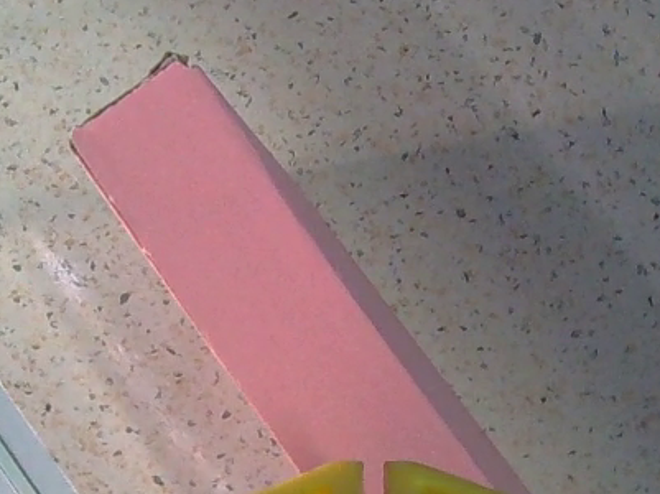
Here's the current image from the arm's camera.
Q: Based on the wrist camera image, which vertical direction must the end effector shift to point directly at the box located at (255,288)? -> up
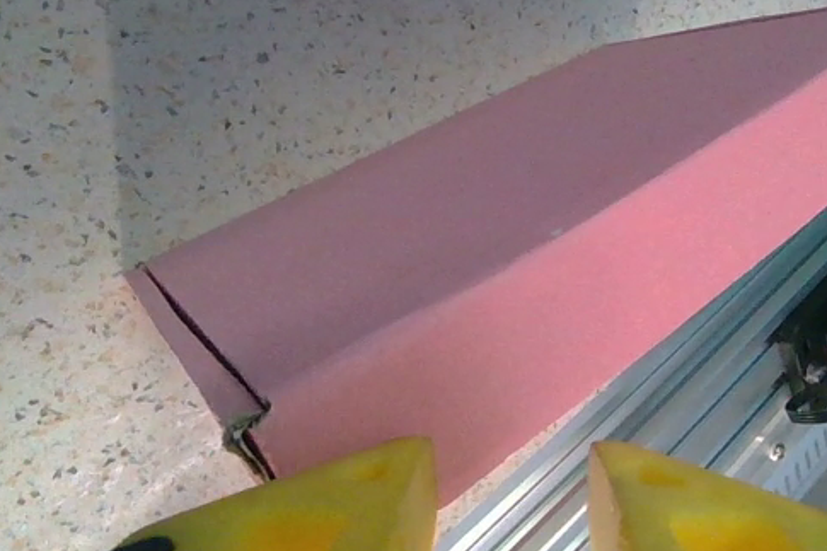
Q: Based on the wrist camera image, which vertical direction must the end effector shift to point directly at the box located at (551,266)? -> up
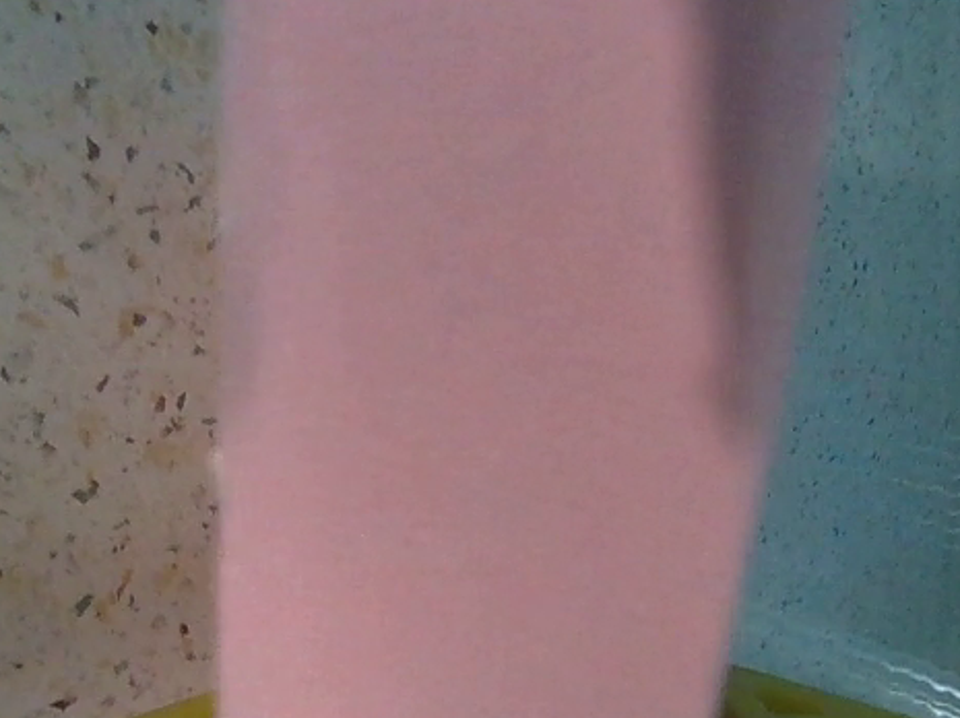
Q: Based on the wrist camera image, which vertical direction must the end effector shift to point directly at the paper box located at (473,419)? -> up
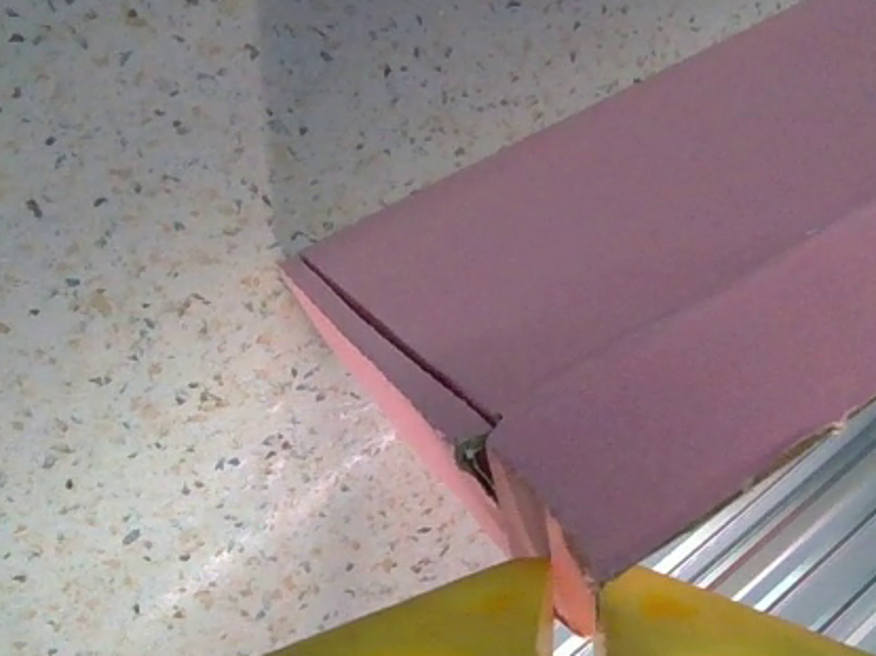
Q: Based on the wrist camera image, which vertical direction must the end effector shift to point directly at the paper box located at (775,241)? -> up
